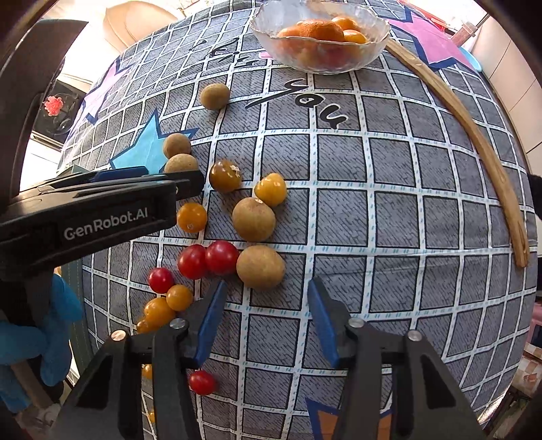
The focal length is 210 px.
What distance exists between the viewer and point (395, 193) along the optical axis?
12.1cm

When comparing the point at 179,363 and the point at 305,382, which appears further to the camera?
the point at 305,382

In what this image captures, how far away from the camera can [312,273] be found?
0.421 ft

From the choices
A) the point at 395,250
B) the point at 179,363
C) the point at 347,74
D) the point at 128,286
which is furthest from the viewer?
the point at 128,286

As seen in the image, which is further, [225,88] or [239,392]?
[225,88]

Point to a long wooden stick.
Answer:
[474, 135]

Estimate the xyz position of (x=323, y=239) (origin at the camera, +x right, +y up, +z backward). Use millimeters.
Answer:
(37, -5, -130)

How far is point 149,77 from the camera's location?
21.1 centimetres

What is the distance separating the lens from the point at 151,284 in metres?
0.139

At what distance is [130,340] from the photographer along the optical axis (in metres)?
0.064

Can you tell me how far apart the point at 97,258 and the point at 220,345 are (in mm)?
176

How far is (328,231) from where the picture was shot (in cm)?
13.0

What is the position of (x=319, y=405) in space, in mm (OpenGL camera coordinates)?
(40, -131, -113)

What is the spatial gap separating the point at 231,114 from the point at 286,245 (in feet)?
0.402

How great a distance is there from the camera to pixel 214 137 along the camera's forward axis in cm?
15.9

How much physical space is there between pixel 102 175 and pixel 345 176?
184mm

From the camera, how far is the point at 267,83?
15.7cm

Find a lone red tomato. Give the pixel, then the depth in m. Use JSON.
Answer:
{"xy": [202, 382], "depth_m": 0.121}

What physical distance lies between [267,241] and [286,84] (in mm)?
140
